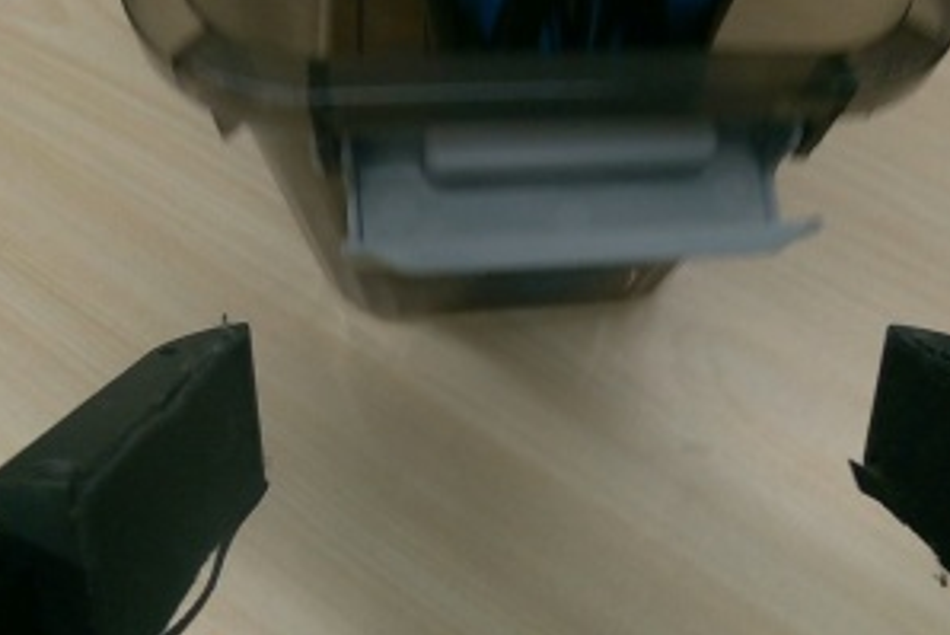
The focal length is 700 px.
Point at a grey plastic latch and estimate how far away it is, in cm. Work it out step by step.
Location: (476, 199)
Edge pixels: (347, 202), (771, 190)
Apparent span = sqrt((771 - 347)^2 + (202 - 190)^2) = 424 px
True span: about 8.9 cm
Depth = focal length * true span / apparent span = 700 * 8.9 / 424 = 14.7 cm
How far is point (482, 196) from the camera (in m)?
0.14
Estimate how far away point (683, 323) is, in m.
0.25
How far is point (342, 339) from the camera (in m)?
0.23
